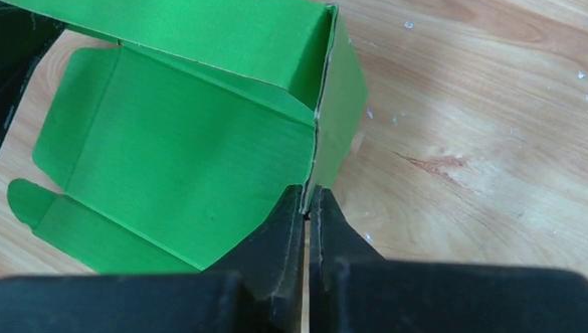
<question>Please tell me the depth of pixel column 53, row 113 as seen from the camera. [cm]</question>
<answer>21.6</answer>
<question>Give the depth of pixel column 289, row 68 relative to the camera. [cm]</question>
<answer>10.9</answer>
<question>Looking at this photo, what's the depth of pixel column 141, row 173? [cm]</question>
<answer>20.5</answer>
